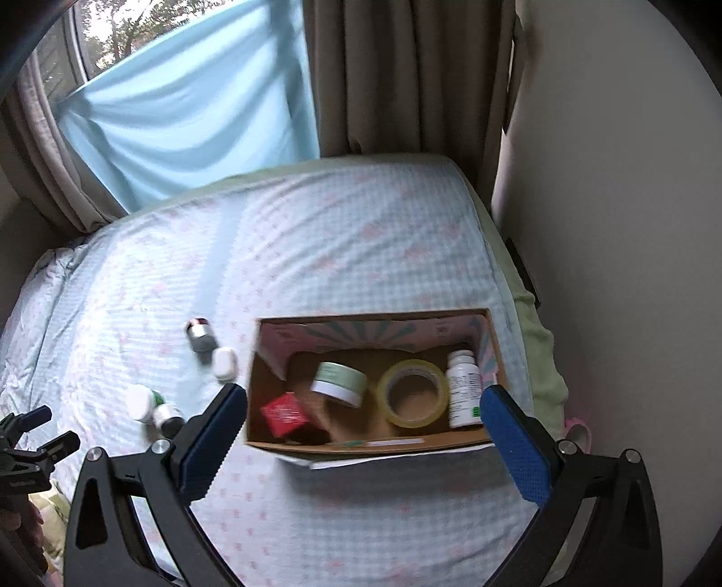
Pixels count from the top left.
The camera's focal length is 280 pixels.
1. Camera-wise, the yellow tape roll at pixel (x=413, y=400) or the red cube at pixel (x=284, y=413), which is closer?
red cube
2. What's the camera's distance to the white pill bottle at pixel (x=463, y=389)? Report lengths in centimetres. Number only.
32.4
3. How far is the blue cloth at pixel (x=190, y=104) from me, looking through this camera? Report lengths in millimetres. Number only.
620
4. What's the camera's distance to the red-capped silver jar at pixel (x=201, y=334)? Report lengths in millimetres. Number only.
409
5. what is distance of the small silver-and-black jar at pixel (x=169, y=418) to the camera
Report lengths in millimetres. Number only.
336
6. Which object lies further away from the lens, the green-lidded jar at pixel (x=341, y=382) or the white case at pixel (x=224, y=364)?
white case
